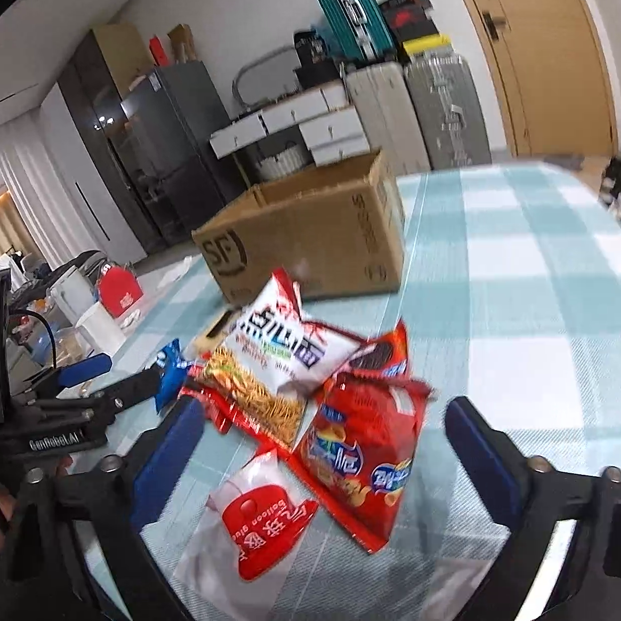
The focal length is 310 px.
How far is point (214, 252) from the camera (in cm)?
34.7
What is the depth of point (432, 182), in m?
0.53
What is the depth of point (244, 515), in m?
0.16
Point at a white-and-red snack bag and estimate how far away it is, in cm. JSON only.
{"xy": [254, 506], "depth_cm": 16.1}
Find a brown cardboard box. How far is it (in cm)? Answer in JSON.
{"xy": [330, 225], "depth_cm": 27.9}
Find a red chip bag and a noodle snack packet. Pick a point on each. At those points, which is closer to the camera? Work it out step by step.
Red chip bag: pixel (355, 451), depth ≈ 15.0 cm
Noodle snack packet: pixel (277, 356), depth ≈ 20.9 cm
Compare the depths: 15.0 < 20.9
Answer: red chip bag
